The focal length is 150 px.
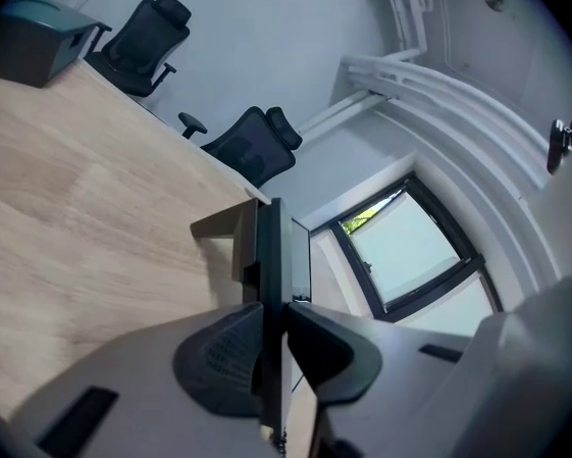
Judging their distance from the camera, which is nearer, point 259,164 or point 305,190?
point 259,164

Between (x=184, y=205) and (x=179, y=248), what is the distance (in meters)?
0.06

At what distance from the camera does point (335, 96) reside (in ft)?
4.49

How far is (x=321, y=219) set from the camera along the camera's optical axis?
1296 millimetres

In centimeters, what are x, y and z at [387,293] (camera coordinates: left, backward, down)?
(-90.0, -117.7, 55.9)

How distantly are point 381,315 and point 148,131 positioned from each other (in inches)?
53.34

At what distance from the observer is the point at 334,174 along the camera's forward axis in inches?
47.87

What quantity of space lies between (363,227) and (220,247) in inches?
61.43

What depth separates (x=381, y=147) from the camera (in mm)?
1087

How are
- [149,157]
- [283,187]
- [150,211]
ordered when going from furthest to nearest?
[283,187]
[149,157]
[150,211]

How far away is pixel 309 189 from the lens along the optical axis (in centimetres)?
128.8

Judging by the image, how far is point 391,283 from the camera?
1.18m

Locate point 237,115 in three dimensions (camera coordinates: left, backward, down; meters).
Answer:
(0.462, -1.263, -1.119)

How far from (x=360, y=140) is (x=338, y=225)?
81.0cm

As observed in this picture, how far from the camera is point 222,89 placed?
101.9cm

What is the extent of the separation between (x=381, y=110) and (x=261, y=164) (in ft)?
4.62

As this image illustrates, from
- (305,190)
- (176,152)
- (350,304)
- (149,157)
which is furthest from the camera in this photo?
(305,190)

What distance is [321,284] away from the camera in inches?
20.50

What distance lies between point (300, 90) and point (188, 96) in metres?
1.07

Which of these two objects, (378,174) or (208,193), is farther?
(378,174)

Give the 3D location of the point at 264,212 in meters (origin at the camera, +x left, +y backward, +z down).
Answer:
(0.016, -0.113, -0.012)

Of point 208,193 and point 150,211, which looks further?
point 208,193

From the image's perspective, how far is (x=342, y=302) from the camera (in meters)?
0.67
